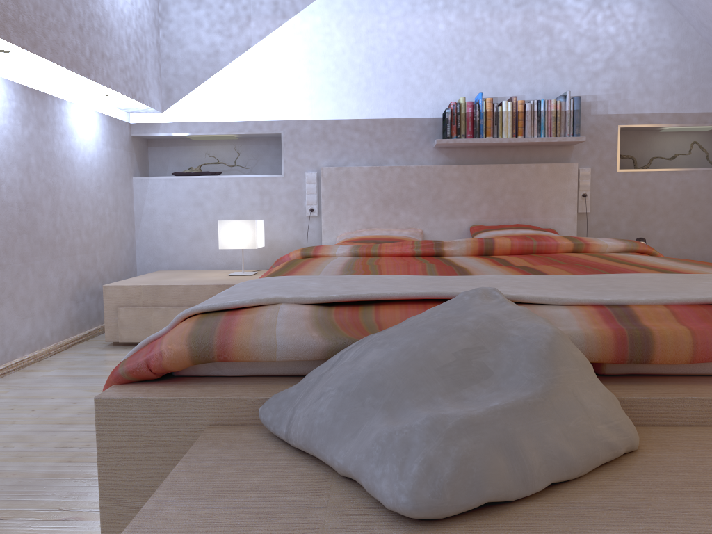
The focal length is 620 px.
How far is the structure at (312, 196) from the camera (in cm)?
411.0
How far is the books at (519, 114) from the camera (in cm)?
390.7
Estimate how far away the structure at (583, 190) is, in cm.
403.6
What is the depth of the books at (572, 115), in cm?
389.8
